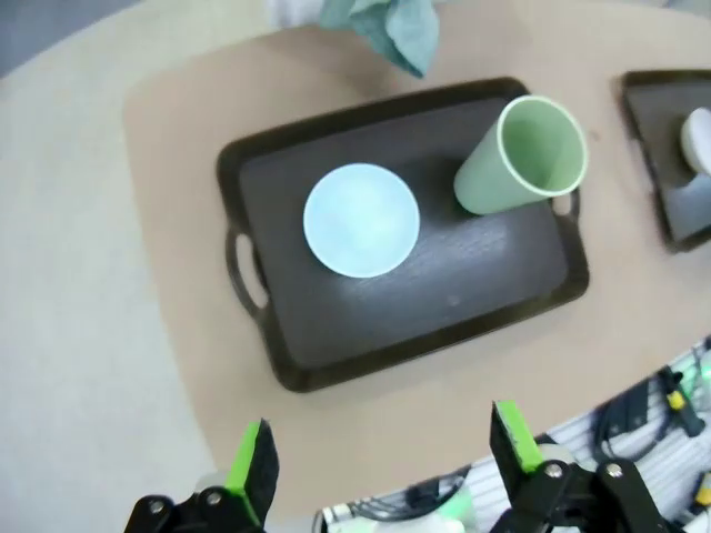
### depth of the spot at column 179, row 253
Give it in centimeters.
42.4 centimeters

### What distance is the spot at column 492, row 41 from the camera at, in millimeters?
500 millimeters

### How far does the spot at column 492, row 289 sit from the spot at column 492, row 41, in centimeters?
36.4 centimeters

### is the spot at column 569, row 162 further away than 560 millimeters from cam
No

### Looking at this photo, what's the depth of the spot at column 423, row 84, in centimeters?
47.7 centimeters

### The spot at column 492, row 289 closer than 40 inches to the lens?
Yes

